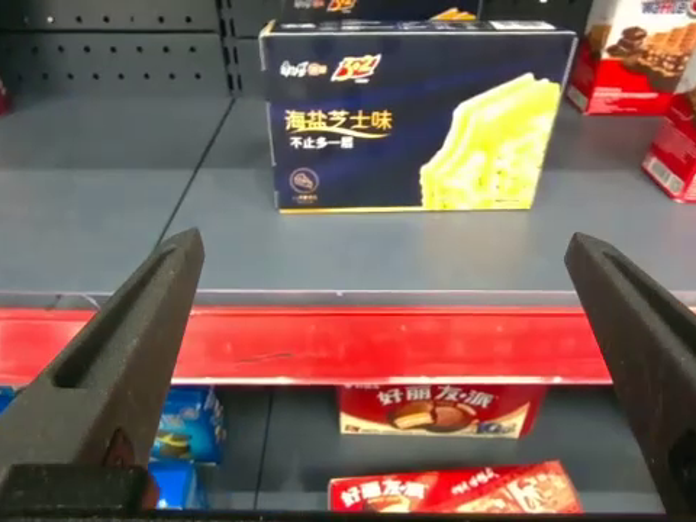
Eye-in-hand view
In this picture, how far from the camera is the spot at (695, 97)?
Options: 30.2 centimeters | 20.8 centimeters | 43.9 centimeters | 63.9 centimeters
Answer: 30.2 centimeters
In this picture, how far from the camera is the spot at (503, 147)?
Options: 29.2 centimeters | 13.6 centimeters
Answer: 29.2 centimeters
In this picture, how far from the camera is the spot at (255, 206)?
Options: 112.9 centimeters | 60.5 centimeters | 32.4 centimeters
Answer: 32.4 centimeters
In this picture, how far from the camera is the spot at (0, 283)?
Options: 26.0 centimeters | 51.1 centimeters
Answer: 26.0 centimeters
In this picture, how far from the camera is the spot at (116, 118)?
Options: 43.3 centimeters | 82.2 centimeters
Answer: 43.3 centimeters
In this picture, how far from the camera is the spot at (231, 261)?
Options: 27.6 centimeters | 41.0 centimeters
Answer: 27.6 centimeters
